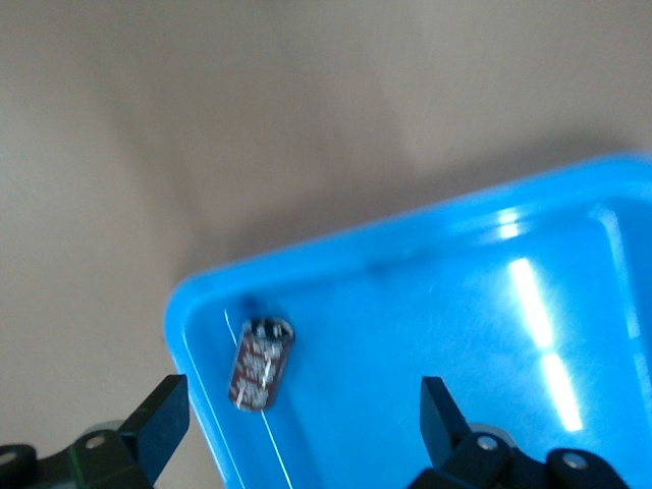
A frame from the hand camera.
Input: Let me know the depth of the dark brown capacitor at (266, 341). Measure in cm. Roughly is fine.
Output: The dark brown capacitor at (266, 341) sits about 22 cm away.
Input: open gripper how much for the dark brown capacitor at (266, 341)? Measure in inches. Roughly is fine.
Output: About 1 in across.
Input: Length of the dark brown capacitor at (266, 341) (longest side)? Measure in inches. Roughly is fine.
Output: close to 2 in
